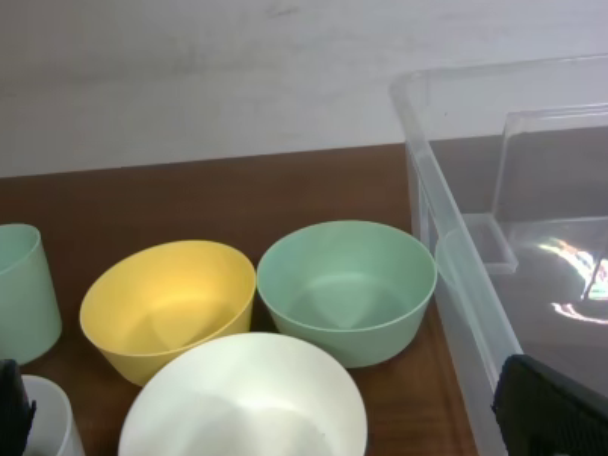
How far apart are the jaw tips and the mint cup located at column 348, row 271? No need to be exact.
30 cm
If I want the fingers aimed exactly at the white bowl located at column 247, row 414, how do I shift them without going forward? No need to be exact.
1 cm left and 16 cm down
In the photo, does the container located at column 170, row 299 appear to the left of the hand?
yes
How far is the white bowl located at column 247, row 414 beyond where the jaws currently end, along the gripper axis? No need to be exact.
13 cm
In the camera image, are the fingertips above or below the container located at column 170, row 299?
below
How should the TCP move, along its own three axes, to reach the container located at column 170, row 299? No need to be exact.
8 cm left, 16 cm down and 25 cm forward
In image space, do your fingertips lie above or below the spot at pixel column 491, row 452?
above
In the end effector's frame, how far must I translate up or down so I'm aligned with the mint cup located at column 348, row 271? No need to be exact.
14 cm down
